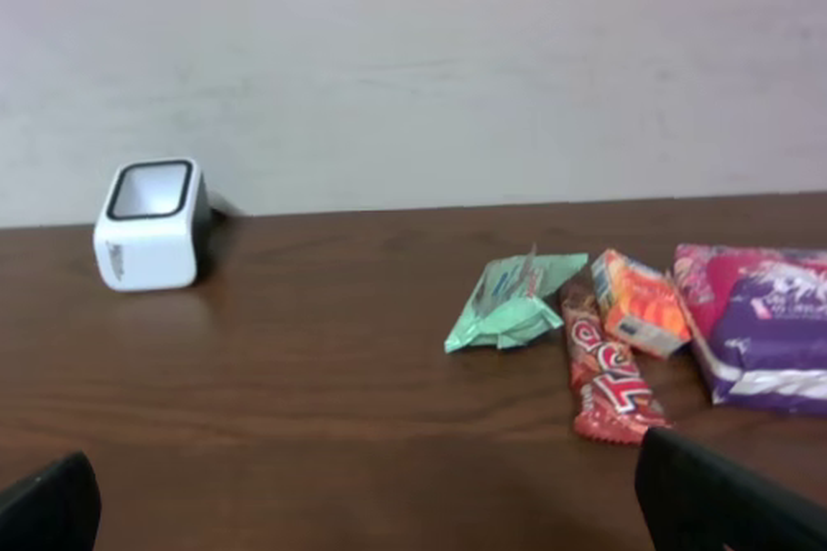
The remaining forward travel before the fingers are even with the teal packet seen at 507,314 is 10.1 inches.
To line up with the teal packet seen at 507,314, the gripper must shift right.
The gap between the jaw tips and the small packet seen at 619,412 is about 10.1 inches.
